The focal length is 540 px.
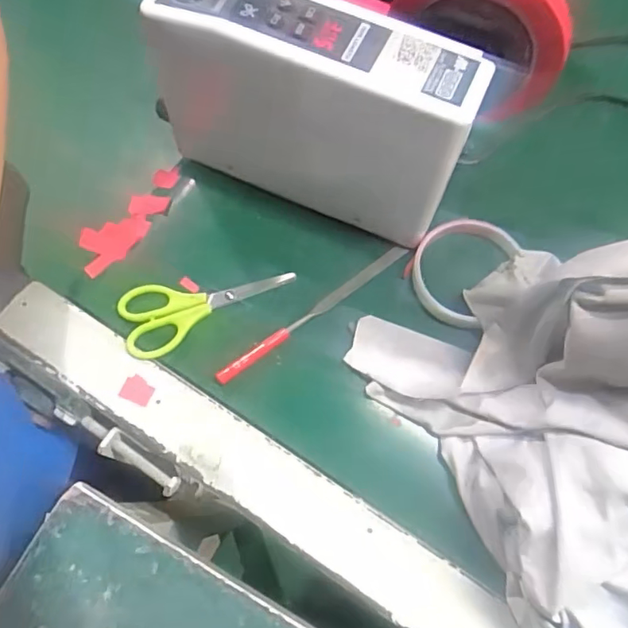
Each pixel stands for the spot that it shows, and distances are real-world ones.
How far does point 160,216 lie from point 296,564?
277mm

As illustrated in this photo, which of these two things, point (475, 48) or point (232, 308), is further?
point (232, 308)

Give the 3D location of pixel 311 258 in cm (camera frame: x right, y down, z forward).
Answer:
(-0.2, -4.3, 41.8)

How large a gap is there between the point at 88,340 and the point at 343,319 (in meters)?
0.186

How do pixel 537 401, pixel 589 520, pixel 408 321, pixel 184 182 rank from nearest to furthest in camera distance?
1. pixel 589 520
2. pixel 537 401
3. pixel 408 321
4. pixel 184 182

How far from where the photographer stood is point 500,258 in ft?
1.361

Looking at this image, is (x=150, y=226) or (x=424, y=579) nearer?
(x=424, y=579)

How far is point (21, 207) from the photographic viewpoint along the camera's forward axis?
1.294 ft

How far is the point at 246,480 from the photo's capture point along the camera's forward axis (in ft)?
1.168

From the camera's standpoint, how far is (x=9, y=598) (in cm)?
34.4

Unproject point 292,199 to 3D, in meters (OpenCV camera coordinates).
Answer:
(-0.017, -0.090, 0.426)

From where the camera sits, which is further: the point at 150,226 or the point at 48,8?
the point at 150,226

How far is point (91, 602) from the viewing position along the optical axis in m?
0.345

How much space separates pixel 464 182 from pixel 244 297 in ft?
0.693

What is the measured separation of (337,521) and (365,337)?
0.126 m

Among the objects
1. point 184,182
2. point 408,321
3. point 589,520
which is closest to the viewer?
point 589,520

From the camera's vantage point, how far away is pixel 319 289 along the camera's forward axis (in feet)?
1.350

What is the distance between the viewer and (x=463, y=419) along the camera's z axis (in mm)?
359

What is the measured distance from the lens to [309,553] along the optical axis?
34.3cm

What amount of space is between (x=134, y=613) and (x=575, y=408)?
0.298 metres

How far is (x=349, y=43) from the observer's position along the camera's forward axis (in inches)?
12.06

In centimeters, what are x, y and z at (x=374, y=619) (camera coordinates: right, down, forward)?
(3.7, 18.8, 33.3)

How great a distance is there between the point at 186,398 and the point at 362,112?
0.722 ft
